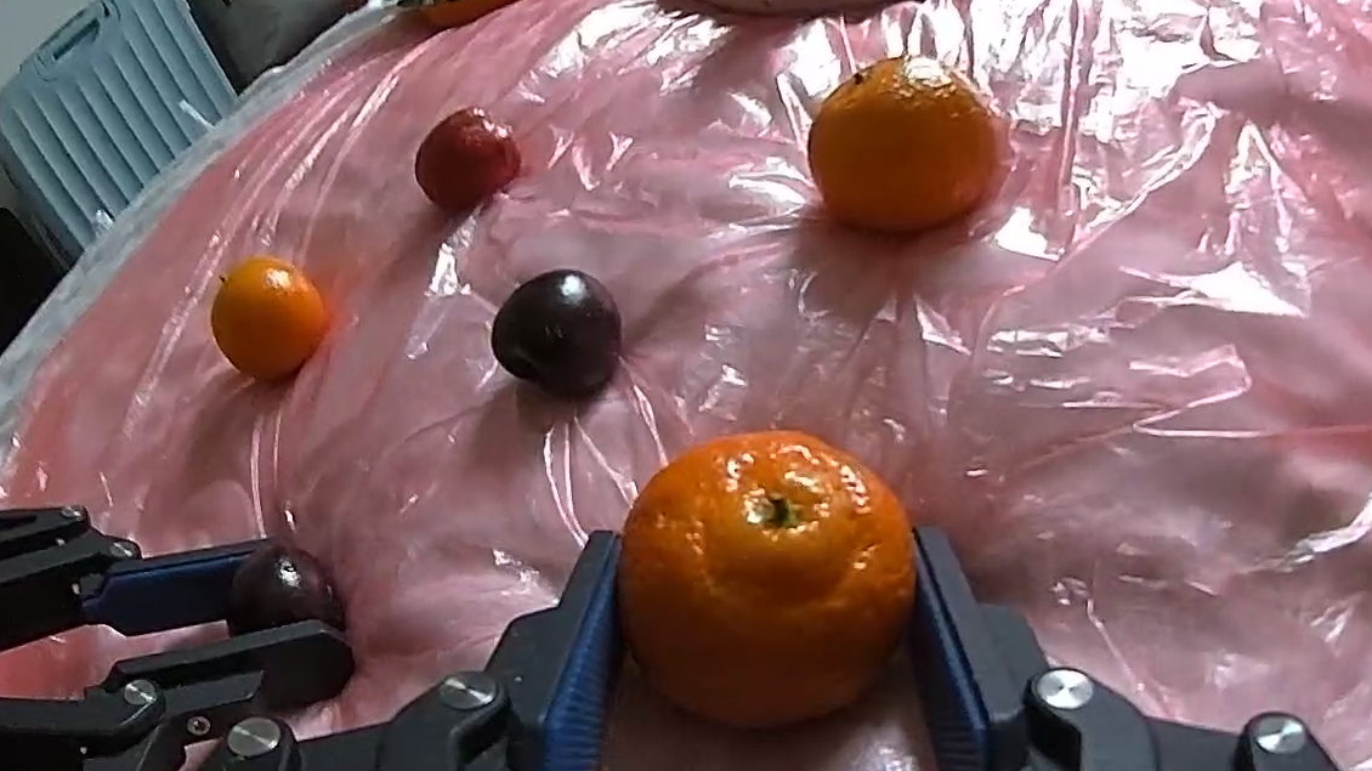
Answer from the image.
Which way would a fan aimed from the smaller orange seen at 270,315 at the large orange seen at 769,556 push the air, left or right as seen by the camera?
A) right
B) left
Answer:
A
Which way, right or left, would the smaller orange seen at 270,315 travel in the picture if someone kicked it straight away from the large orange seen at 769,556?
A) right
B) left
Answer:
B
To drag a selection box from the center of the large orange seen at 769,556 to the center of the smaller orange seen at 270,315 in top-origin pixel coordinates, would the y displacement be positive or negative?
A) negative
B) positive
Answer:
A
